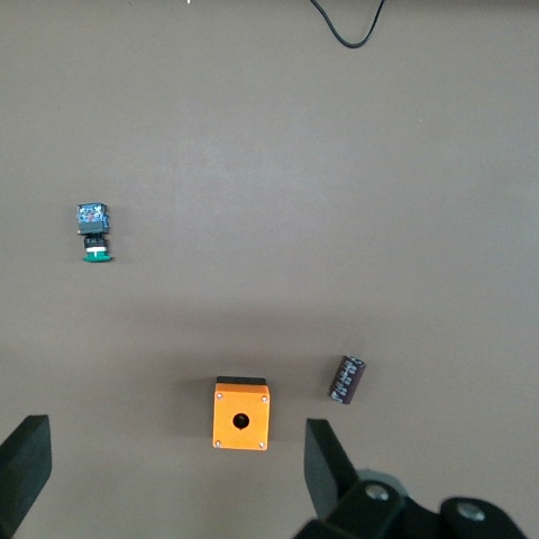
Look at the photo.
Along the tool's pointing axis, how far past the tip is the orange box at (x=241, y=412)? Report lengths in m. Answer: The orange box is 0.39 meters ahead.
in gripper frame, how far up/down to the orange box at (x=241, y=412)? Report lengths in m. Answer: It's 0.17 meters down.
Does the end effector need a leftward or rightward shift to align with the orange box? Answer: Easy: right.
